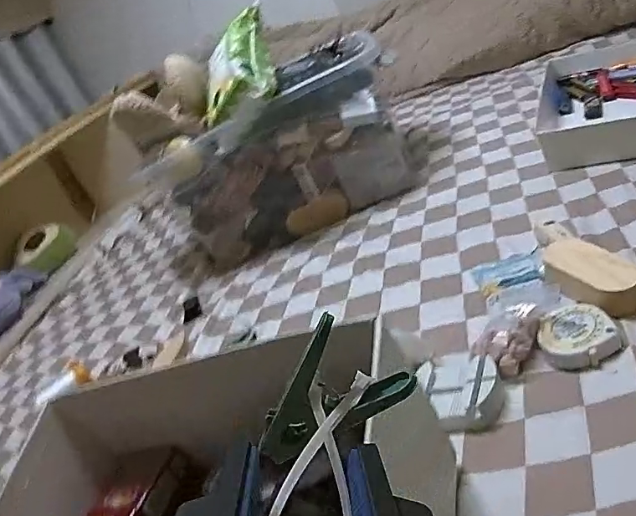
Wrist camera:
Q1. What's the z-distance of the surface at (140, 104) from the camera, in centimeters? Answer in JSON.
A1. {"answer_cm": 66.7}

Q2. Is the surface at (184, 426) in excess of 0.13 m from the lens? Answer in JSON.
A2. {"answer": true}

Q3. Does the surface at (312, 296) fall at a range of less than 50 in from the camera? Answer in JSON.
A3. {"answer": true}

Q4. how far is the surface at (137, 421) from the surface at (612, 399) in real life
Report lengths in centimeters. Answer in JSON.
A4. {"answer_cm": 30.7}

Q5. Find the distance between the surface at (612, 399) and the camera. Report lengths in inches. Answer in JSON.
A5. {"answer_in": 10.6}

